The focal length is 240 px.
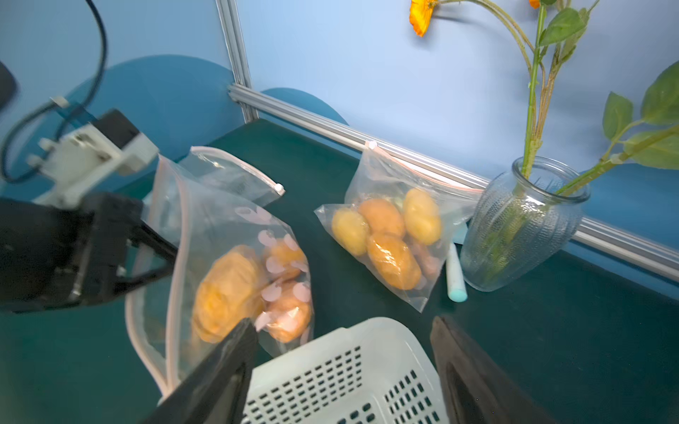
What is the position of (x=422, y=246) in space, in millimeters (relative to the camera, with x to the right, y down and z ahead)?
(129, 65, 369)

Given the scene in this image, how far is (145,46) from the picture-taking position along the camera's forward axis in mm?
511

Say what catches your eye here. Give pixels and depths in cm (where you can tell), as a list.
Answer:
- clear spotted bag (236, 234)
- little white stick (455, 279): 37.0 cm
- glass vase (521, 227)

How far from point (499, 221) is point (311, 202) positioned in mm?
344

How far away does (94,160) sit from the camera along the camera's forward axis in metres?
0.169

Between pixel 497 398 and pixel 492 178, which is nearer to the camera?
pixel 497 398

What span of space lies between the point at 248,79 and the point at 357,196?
1.716 feet

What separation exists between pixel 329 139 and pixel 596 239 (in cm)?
56.1

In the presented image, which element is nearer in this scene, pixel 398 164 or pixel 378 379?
pixel 378 379

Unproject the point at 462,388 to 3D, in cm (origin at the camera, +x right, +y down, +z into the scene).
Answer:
(4.1, 5.9, 8.0)

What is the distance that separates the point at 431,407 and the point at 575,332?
297 mm

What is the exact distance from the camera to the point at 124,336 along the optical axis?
32.6 cm

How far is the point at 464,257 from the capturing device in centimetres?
38.4

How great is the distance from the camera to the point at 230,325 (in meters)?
0.228

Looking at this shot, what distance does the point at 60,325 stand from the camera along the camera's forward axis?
1.087 feet

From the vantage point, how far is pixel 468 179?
47.1 centimetres

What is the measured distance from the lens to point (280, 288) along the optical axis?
26.5cm

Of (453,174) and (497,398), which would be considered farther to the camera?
(453,174)
